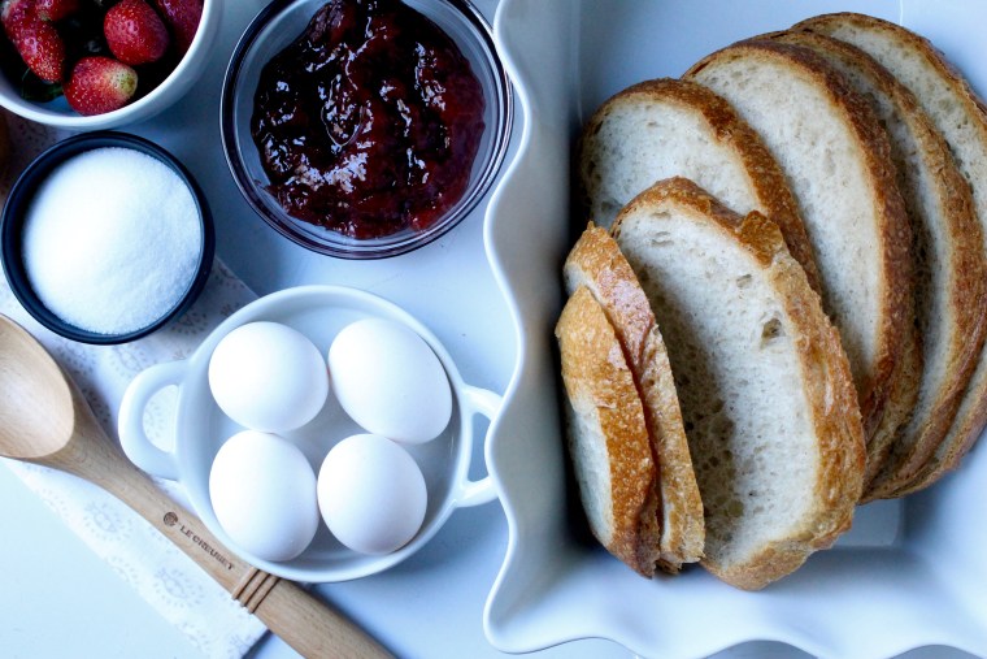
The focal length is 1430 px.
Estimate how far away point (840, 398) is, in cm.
49.5
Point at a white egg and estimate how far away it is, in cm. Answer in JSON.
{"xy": [265, 495], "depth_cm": 58.1}
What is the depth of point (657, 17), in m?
0.591
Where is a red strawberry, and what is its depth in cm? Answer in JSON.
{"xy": [100, 85], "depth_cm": 59.0}
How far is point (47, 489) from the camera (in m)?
0.636
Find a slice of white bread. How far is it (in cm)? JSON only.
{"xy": [834, 196], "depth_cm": 53.5}
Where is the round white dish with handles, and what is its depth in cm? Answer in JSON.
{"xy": [311, 437], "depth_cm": 62.0}
